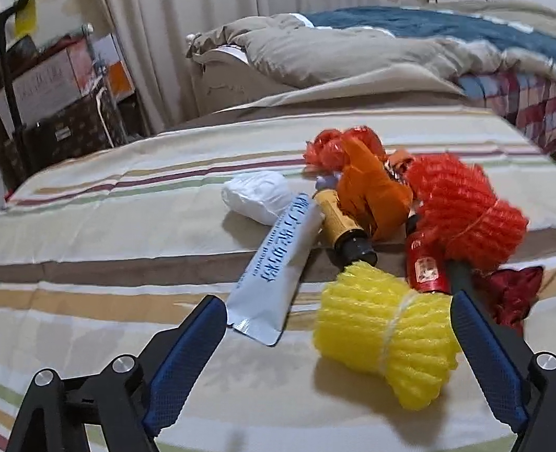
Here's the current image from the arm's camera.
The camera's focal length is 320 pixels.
1. The spot at x=523, y=152 is how far from the camera?
About 26.3 centimetres.
2. Is distance camera to the spot at x=258, y=253 smaller than 50 centimetres?
Yes.
3. Between the spot at x=311, y=60 and the spot at x=546, y=336, which is further from where the shot was taken?
The spot at x=311, y=60.
4. Which one is deeper in the image, the spot at x=440, y=109 or the spot at x=505, y=351?
The spot at x=440, y=109.
5. Can you tell how far the spot at x=533, y=301 is from the camera?
About 14.6 centimetres.
6. Estimate the true distance between the spot at x=258, y=253 and the spot at x=440, y=109.
About 32.2 centimetres.
